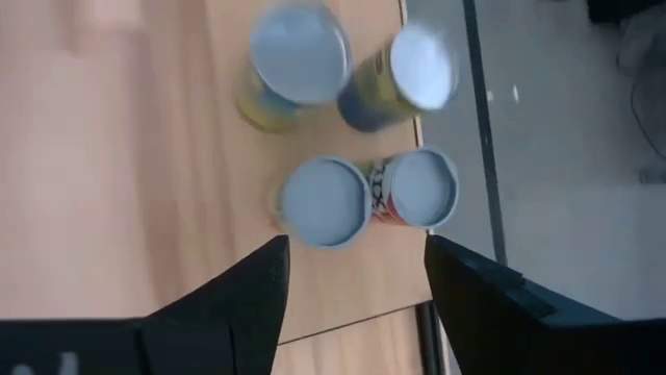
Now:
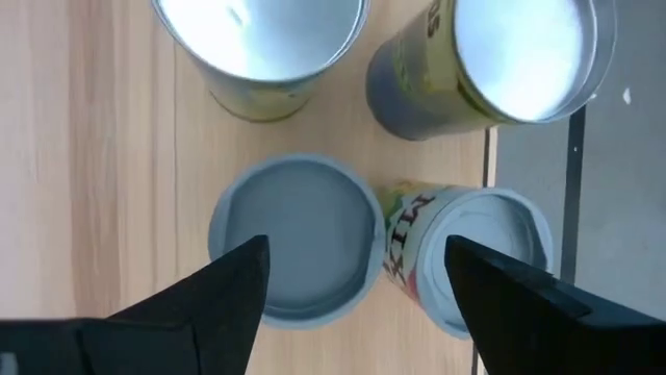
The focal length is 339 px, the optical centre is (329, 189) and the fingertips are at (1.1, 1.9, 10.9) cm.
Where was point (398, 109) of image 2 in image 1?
[362, 115]
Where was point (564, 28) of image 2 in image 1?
[441, 64]
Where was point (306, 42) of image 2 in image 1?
[312, 82]
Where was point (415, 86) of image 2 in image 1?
[372, 100]
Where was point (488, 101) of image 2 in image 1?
[413, 101]
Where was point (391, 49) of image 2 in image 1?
[354, 82]
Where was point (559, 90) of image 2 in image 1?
[444, 92]
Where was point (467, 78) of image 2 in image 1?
[402, 92]
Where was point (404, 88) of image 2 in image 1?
[365, 102]
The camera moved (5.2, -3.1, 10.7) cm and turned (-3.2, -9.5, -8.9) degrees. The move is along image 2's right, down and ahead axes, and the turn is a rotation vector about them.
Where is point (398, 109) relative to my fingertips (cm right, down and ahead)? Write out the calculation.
Same point in image 1: (362, 115)
Lens distortion: small
Without the rotation = (362, 115) rotated by (3.2, 9.5, 8.9) degrees = (434, 103)
Disparity in x = 434 - 398 = 36 px
Pixels from centre = 434 - 329 = 105 px
Depth = (focal length · move right - pixels from centre · move ahead) / disparity = (339 · 5.2 - 105 · 10.7) / 36 = (1762.8 - 1123.5) / 36 = 639.3 / 36 = 17.8 cm
Right of the camera = (x - centre x) · depth / focal length = (398 - 329) · 17.8 / 339 = 3.6 cm
Down from the camera = (y - centre y) · depth / focal length = (109 - 189) · 17.8 / 339 = -4.2 cm
Offset = (right, down, depth) - fingertips = (3.6, -4.2, 17.8) - (1.1, 1.9, 10.9) = (2.5, -6.1, 6.9) cm
Between the fingers? no
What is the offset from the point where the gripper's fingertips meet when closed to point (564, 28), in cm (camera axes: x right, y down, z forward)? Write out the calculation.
Same point in image 1: (441, 64)
Lens distortion: small
Without the rotation = (441, 64) rotated by (3.2, 9.5, 8.9) degrees = (533, 57)
Disparity in x = 533 - 564 = -31 px
Pixels from centre = 533 - 329 = 204 px
Depth = (focal length · move right - pixels from centre · move ahead) / disparity = (339 · 5.2 - 204 · 10.7) / (-31) = (1762.8 - 2182.8) / (-31) = -420 / (-31) = 13.5 cm
Right of the camera ≈ 9.5 cm
Down from the camera ≈ -6.5 cm
Offset = (right, down, depth) - fingertips = (9.5, -6.5, 13.5) - (1.1, 1.9, 10.9) = (8.4, -8.4, 2.6) cm
Between the fingers? no
